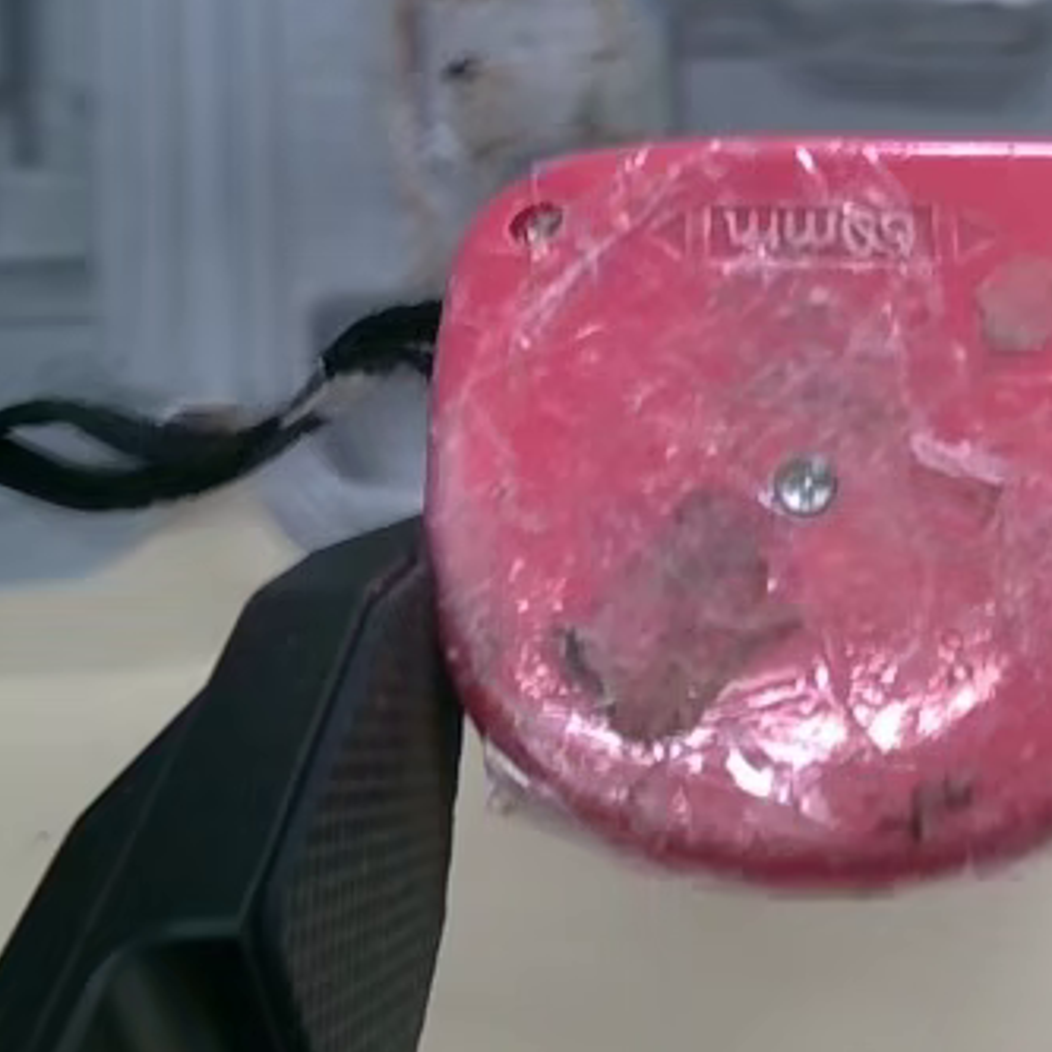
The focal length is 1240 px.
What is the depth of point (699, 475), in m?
0.088
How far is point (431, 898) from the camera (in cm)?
8.5
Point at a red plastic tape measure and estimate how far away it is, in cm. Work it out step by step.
Pixel: (822, 497)
Endpoints: (821, 140), (821, 886)
Apparent span = 886 - 140 = 746 px
Actual span ≈ 5.4 cm
Distance = focal length * actual span / apparent span = 1240 * 5.4 / 746 = 9.0 cm
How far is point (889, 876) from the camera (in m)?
0.084
